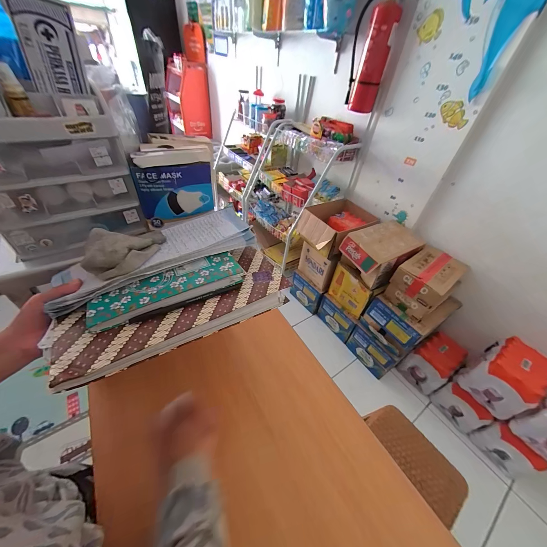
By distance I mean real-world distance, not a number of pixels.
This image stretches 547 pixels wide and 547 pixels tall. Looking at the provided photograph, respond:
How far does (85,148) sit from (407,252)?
127.7 centimetres

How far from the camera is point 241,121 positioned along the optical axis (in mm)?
2058

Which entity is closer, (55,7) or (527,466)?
(55,7)

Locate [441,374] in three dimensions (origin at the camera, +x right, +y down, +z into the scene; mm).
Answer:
(877, 529, 1204)

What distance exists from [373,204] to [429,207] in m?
0.297

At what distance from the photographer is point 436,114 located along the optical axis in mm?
1103

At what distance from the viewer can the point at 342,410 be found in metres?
0.533

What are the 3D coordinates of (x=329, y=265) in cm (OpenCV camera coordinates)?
(33.4, -4.5, 137.8)

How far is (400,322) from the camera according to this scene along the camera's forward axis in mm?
1119

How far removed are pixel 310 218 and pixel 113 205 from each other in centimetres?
109.6

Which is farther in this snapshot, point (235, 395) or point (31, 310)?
point (235, 395)

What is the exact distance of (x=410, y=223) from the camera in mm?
1313

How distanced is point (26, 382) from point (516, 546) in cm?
228.4

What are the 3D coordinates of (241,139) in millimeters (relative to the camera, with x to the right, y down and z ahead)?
(-293, -1241, 2130)

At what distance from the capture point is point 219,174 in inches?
85.70

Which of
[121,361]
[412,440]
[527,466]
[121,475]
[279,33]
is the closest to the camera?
[121,361]

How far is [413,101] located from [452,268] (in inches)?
34.08

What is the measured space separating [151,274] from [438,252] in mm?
1403

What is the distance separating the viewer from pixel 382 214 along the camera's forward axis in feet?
4.636

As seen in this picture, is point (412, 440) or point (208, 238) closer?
point (208, 238)

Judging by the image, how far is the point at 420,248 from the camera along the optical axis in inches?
48.54

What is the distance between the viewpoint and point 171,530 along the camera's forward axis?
309mm

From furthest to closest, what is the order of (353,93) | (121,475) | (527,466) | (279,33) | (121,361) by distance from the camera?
(279,33) > (353,93) > (527,466) > (121,475) > (121,361)
